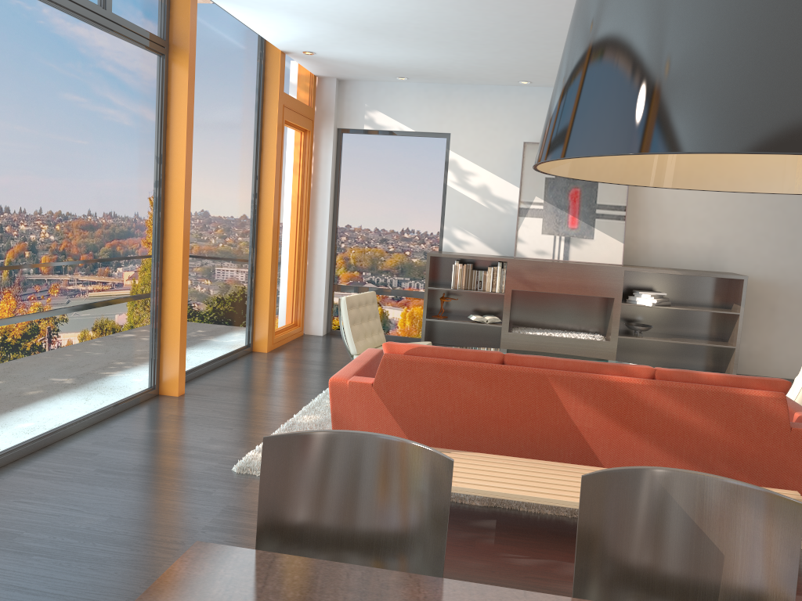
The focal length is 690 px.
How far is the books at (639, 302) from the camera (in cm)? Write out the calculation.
Endpoints: (626, 300), (671, 303)
Actual size ≈ 49.4 cm
Size in pixels = √((671 − 626)² + (303 − 300)²) = 45 px
Depth = focal length × actual size ÷ size in pixels = 690 × 49.4 ÷ 45 = 757.5 cm
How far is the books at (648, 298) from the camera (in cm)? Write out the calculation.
Endpoints: (627, 299), (669, 299)
Actual size ≈ 46.2 cm
Size in pixels = 669 − 627 = 42 px
Depth = focal length × actual size ÷ size in pixels = 690 × 46.2 ÷ 42 = 759.0 cm
